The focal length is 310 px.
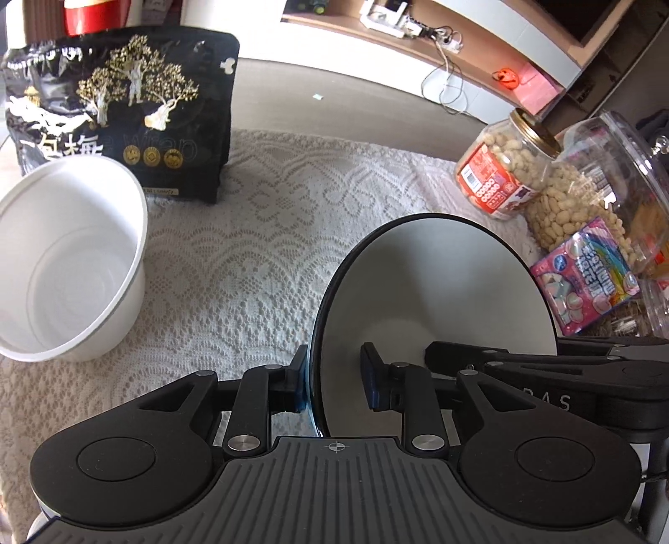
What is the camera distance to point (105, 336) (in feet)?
0.487

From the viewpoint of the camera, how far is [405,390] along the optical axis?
0.085 m

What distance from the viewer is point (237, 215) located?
275 millimetres

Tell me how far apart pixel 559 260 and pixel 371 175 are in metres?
0.288

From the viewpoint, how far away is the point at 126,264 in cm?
21.7

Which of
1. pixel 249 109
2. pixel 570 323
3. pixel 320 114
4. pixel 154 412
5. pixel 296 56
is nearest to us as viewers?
pixel 154 412

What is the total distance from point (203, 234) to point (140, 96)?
133 mm

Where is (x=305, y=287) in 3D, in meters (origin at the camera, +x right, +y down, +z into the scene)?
(-0.026, 0.010, 0.265)

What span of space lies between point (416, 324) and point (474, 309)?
0.119ft

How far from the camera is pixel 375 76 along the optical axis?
137.8cm

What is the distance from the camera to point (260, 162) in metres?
0.317

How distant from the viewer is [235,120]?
0.951 m

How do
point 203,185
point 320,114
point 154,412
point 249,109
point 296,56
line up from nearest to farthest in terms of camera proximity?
point 154,412
point 203,185
point 249,109
point 320,114
point 296,56

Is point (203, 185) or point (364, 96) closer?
point (203, 185)

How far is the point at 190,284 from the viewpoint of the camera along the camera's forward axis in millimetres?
231

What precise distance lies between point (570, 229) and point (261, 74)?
4.336 ft

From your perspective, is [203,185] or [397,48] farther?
[397,48]

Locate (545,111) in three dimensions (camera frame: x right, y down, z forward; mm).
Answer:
(1391, -1096, 1512)

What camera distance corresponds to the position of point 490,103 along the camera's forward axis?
151.7 cm

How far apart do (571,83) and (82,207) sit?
7.852ft

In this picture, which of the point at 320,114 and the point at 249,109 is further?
the point at 320,114

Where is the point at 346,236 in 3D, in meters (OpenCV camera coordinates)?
(0.011, -0.039, 0.306)

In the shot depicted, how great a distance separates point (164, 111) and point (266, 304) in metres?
0.175
